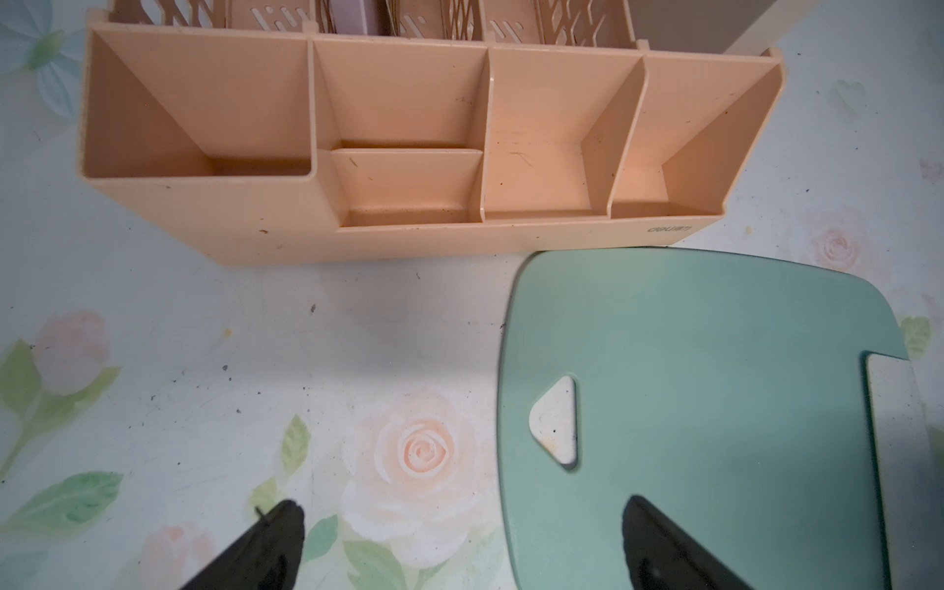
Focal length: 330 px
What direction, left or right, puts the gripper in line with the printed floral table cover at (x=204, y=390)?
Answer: left
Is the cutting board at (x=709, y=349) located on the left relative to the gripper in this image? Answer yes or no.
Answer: No.
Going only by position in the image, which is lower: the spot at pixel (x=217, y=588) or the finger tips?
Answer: The spot at pixel (x=217, y=588).
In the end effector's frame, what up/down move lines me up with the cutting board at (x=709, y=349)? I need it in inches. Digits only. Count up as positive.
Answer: -2.1
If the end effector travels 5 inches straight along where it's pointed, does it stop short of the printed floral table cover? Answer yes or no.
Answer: No.
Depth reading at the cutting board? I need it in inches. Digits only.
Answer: 9.9
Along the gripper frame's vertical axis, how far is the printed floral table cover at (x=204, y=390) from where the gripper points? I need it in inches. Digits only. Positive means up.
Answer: -1.7
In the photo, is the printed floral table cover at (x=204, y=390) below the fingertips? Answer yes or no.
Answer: No.
